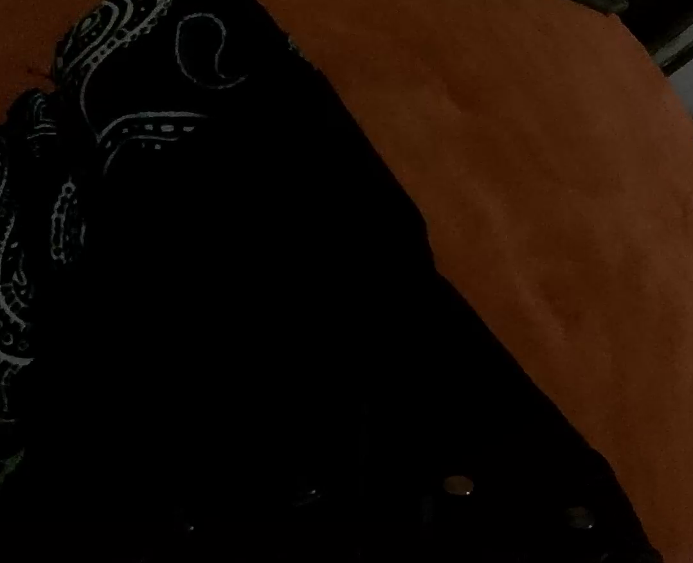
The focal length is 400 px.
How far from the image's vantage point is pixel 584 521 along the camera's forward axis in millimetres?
65

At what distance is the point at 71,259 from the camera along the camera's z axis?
0.416 ft

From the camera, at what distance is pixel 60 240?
0.409 feet

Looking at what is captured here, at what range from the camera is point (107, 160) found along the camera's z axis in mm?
138
